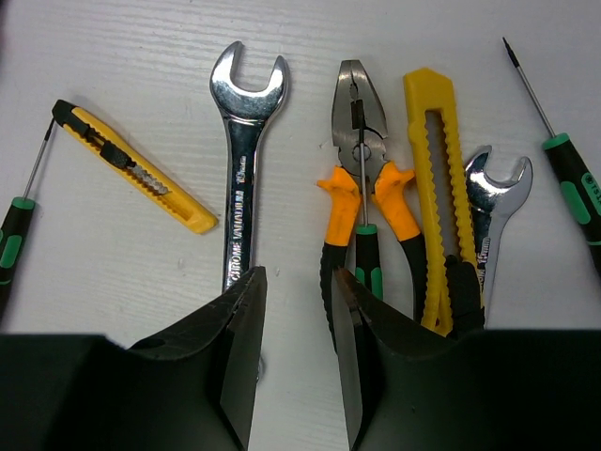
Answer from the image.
The large yellow cutter at column 437, row 188 lies at roughly 7in from the camera.
The outer screwdriver at column 568, row 178 lies at roughly 6in from the camera.
The thin screwdriver at column 364, row 235 lies at roughly 7in from the camera.
The silver wrench at column 242, row 160 lies at roughly 7in from the camera.
The small yellow cutter at column 131, row 167 lies at roughly 7in from the camera.
The orange-handled pliers lies at roughly 7in from the camera.
The overall length of the small yellow cutter at column 131, row 167 works out to 4in.
